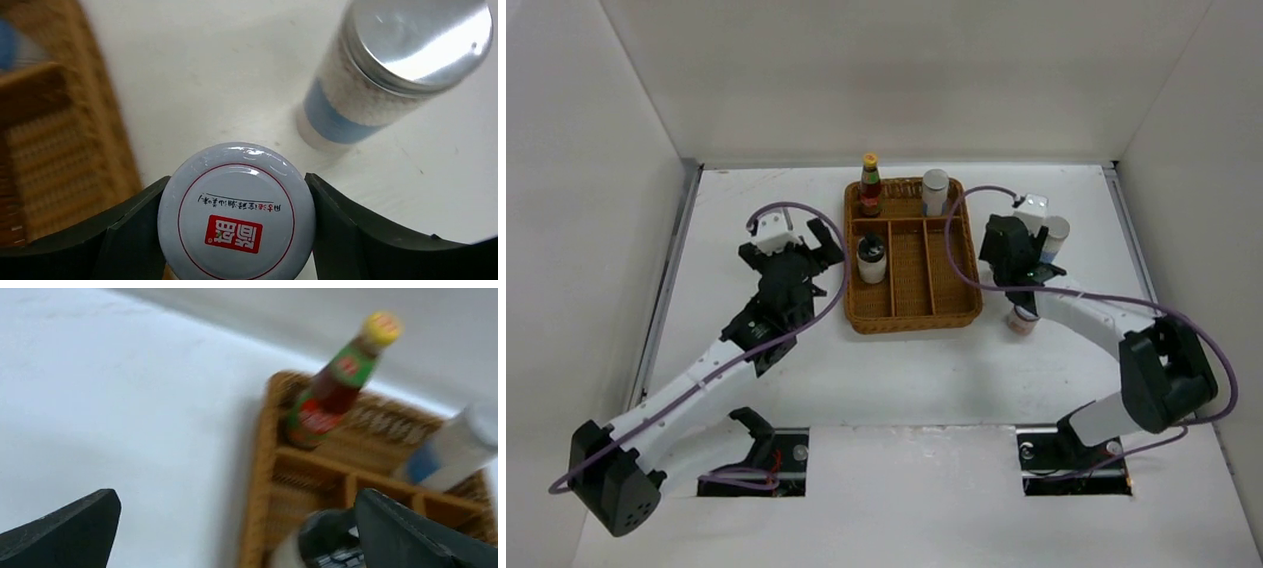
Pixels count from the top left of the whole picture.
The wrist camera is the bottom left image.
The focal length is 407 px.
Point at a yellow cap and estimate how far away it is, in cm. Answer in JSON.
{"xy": [382, 328], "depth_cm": 35.8}
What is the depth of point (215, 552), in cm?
41.2
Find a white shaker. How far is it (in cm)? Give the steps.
Position in the image: (453, 449)
Opposite edges: (440, 426), (474, 472)
Size in pixels = √((474 - 440)² + (472 - 426)²) = 57 px
Real size ≈ 5.9 cm
Depth = focal length × real size / size in pixels = 407 × 5.9 / 57 = 42.1 cm
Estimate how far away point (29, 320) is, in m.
0.504
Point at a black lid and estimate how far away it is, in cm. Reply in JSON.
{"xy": [324, 557], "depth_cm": 31.0}
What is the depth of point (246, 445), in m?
0.495
